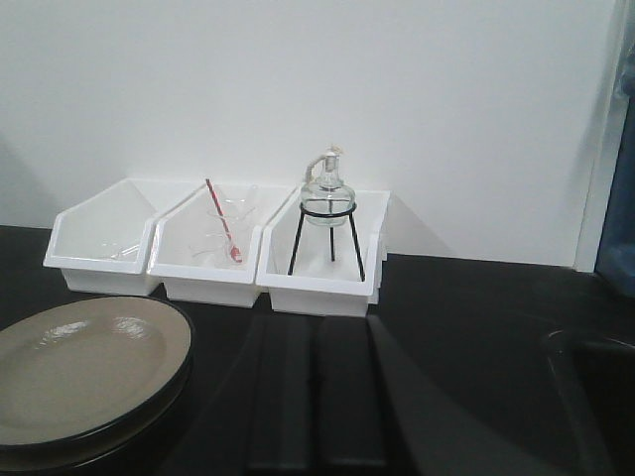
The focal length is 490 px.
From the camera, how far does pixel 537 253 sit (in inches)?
30.96

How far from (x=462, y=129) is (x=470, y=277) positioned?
225mm

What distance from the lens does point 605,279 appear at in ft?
2.370

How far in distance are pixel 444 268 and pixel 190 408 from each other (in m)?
0.446

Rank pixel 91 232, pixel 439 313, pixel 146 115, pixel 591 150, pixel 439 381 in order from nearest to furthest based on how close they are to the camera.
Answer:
pixel 439 381
pixel 439 313
pixel 591 150
pixel 91 232
pixel 146 115

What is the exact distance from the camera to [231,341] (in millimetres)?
621

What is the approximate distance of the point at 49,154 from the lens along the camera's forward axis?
0.916 m

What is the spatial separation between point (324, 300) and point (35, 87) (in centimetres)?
64.8

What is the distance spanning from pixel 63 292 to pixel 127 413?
0.398 meters

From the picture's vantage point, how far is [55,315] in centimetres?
56.1

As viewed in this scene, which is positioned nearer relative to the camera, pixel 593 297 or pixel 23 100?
pixel 593 297

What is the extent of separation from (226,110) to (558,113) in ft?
1.650

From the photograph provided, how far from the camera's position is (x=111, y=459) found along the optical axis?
0.450m

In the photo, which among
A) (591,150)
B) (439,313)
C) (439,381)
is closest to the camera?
(439,381)

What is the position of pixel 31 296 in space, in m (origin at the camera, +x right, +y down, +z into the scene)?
(-0.423, 0.109, 0.737)

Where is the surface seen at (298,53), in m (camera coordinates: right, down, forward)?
(-0.028, -0.258, 0.750)

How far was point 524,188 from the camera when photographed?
0.754 m

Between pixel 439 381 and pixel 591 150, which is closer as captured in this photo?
pixel 439 381

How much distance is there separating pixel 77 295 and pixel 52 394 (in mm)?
277

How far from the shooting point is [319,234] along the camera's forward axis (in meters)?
0.791

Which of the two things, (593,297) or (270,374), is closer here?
(270,374)

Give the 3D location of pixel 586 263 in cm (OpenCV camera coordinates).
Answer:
(41.4, 6.2, 76.0)

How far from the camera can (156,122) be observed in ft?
2.774
